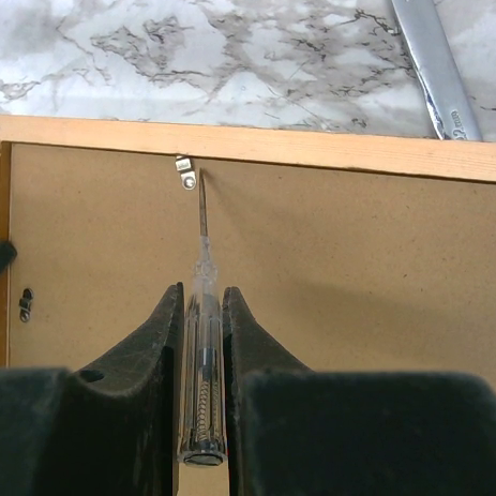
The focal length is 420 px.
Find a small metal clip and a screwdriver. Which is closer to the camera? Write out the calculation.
Small metal clip: at (183, 163), depth ≈ 20.9 cm
Screwdriver: at (203, 445), depth ≈ 9.0 cm
Depths: 9.0 < 20.9
Closer: screwdriver
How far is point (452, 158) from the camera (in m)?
0.162
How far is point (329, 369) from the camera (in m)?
0.198
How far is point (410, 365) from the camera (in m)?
0.185
